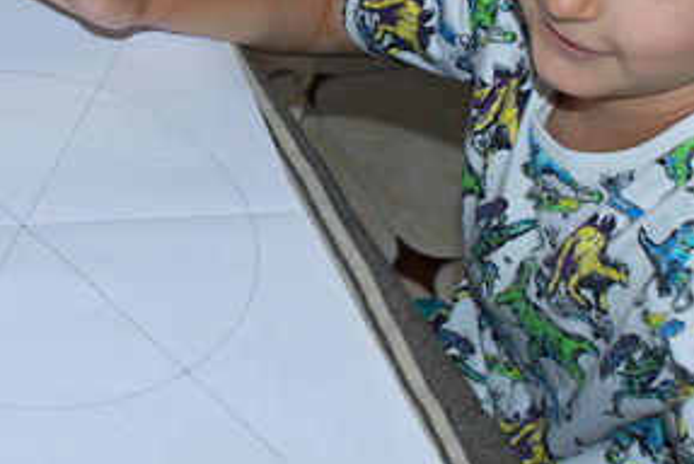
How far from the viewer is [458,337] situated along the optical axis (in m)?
1.09

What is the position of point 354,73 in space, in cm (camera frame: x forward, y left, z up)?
(215, -1, 25)

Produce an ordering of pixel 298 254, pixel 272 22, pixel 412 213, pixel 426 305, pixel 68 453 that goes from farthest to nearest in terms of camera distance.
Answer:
pixel 412 213, pixel 426 305, pixel 272 22, pixel 298 254, pixel 68 453

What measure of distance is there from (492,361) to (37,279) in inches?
16.7

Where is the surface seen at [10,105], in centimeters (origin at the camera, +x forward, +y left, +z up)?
(86, 21, 8)

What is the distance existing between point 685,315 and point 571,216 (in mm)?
152

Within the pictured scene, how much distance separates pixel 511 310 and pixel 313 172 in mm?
212

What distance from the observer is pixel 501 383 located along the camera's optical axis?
41.6 inches

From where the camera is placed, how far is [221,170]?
0.86 metres

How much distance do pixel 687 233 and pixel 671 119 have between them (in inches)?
4.1

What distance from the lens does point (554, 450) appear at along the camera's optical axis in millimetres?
1013

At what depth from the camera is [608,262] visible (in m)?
0.91

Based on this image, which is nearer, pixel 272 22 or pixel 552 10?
pixel 552 10

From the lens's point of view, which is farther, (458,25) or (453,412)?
(458,25)

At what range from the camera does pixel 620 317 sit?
0.90 meters

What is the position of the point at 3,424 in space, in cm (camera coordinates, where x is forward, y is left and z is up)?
(68, 17, -10)

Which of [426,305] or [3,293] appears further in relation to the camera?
[426,305]

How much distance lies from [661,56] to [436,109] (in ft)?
4.39

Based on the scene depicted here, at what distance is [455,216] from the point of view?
1966mm

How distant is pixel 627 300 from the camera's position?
90cm

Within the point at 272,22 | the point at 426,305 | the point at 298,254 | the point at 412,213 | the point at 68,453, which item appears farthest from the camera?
the point at 412,213

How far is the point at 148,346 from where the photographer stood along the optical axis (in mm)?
738

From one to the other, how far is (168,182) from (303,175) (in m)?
0.09
